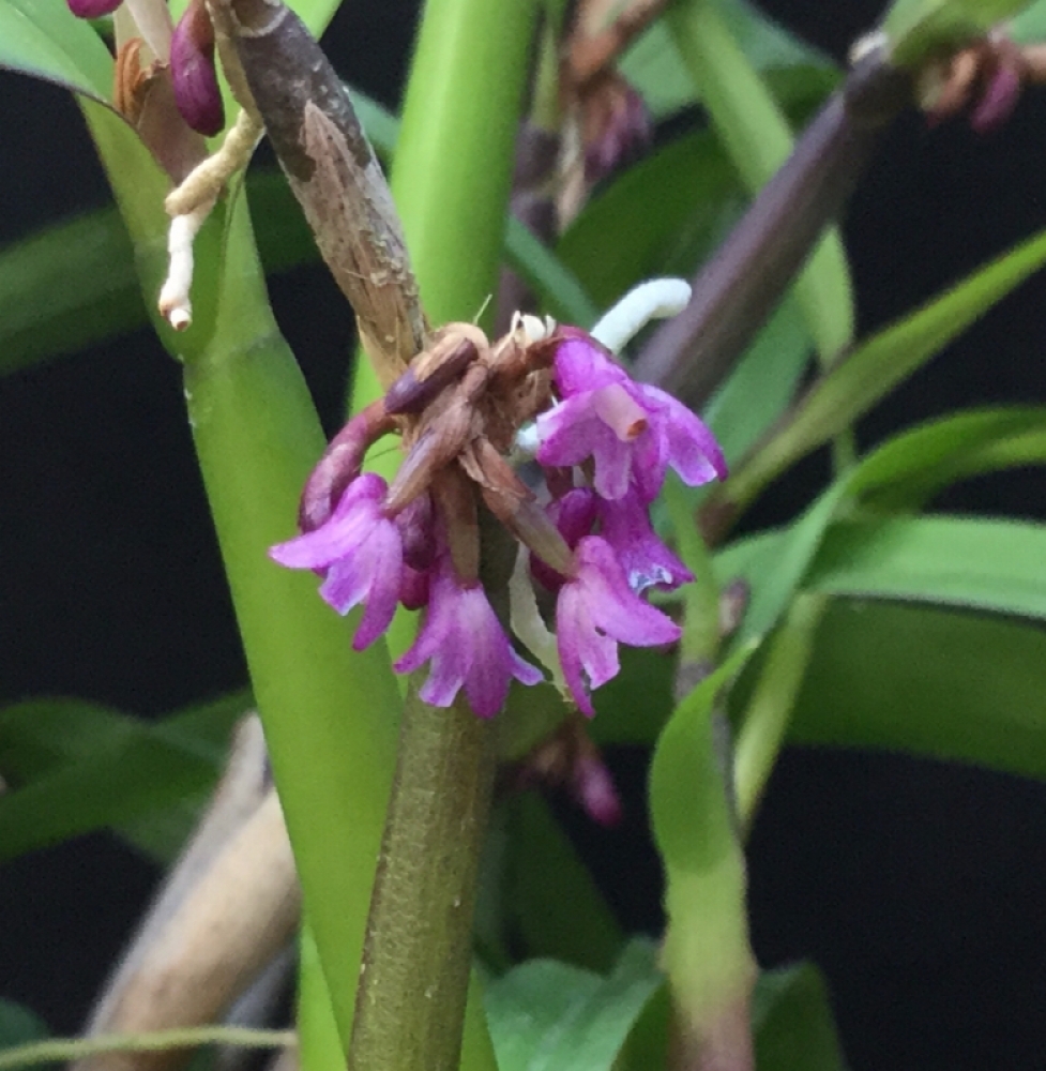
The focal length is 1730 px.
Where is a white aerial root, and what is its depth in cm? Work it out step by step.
Pixel: (197, 212)
Edge pixels: (161, 313), (242, 109)
Apparent size = √((242 − 161)² + (313 − 109)²) = 219 px
Physical size ≈ 1.6 cm
Distance from the camera = focal length × physical size / apparent size = 1730 × 1.6 / 219 = 12.6 cm
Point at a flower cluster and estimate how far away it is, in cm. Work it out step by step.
Pixel: (550, 526)
Edge pixels: (322, 593), (698, 420)
Apparent size = √((698 − 322)² + (593 − 420)²) = 414 px
Physical size ≈ 2.8 cm
Distance from the camera = focal length × physical size / apparent size = 1730 × 2.8 / 414 = 11.7 cm
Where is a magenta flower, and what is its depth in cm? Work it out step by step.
Pixel: (621, 426)
Edge pixels: (555, 379), (722, 478)
Apparent size = √((722 − 555)² + (478 − 379)²) = 194 px
Physical size ≈ 1.3 cm
Distance from the camera = focal length × physical size / apparent size = 1730 × 1.3 / 194 = 11.6 cm
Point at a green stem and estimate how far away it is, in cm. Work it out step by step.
Pixel: (278, 602)
Edge pixels: (118, 120), (343, 1045)
Apparent size = √((343 − 118)² + (1045 − 120)²) = 952 px
Physical size ≈ 8.3 cm
Distance from the camera = focal length × physical size / apparent size = 1730 × 8.3 / 952 = 15.1 cm
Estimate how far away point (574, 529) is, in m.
0.121
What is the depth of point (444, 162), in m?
0.179
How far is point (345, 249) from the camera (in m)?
0.123
